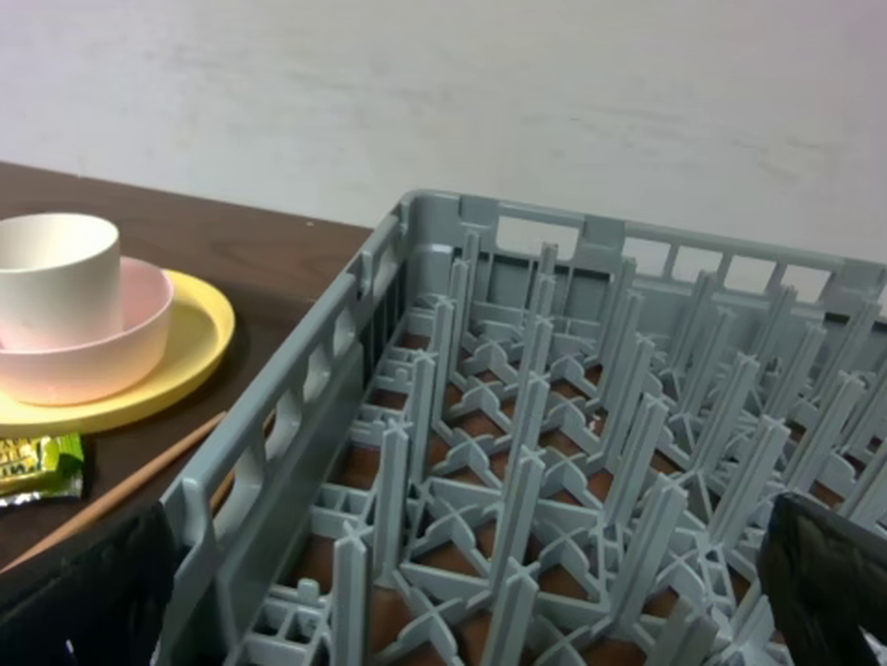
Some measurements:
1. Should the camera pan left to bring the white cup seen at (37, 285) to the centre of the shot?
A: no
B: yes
B
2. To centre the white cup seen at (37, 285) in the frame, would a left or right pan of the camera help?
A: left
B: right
A
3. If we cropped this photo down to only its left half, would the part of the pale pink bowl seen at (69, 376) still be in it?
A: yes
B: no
A
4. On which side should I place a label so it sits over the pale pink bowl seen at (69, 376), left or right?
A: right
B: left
B
